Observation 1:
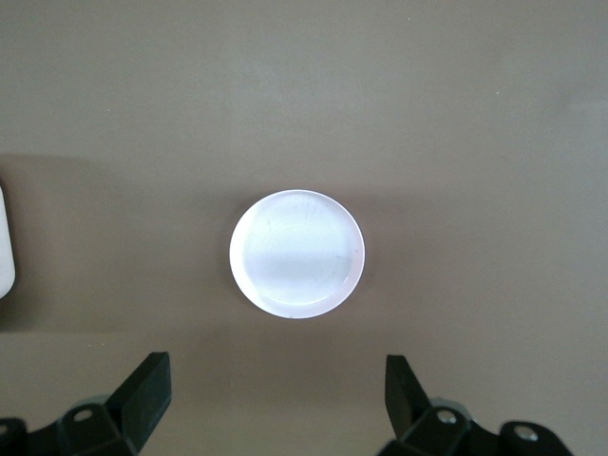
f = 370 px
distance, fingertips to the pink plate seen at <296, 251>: 356 mm
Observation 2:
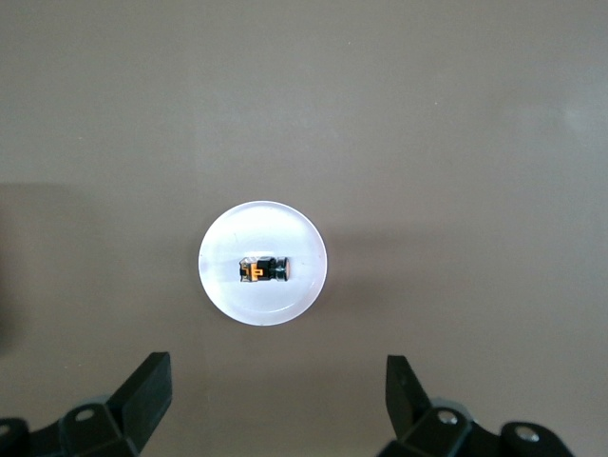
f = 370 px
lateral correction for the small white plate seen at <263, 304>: Left
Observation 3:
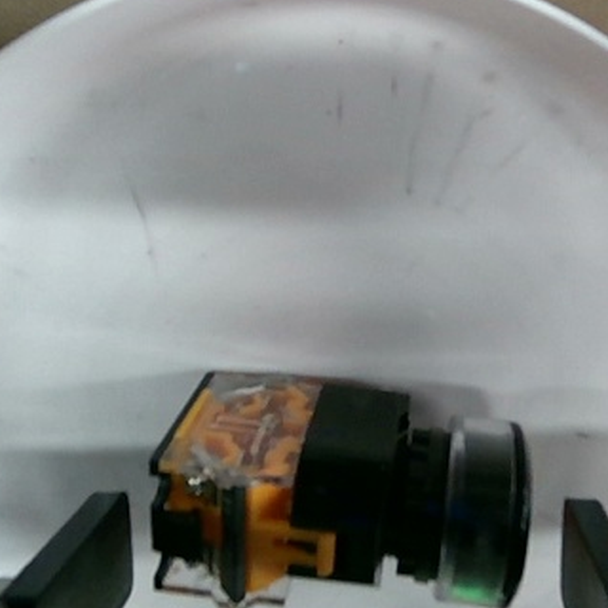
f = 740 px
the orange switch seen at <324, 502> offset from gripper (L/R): 3 mm left
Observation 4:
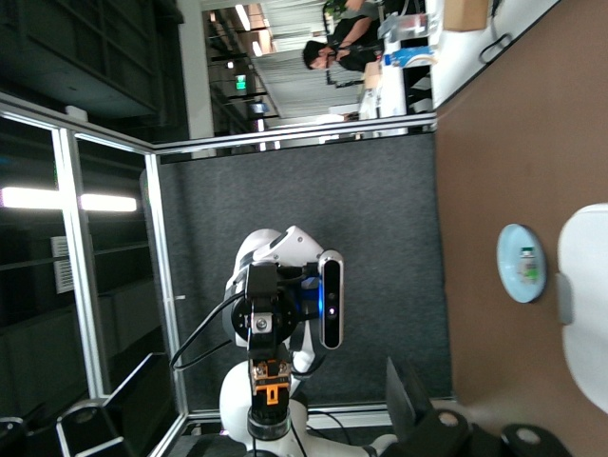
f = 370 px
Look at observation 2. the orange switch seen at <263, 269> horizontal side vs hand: Left
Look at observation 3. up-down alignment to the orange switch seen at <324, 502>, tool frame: 20 mm up
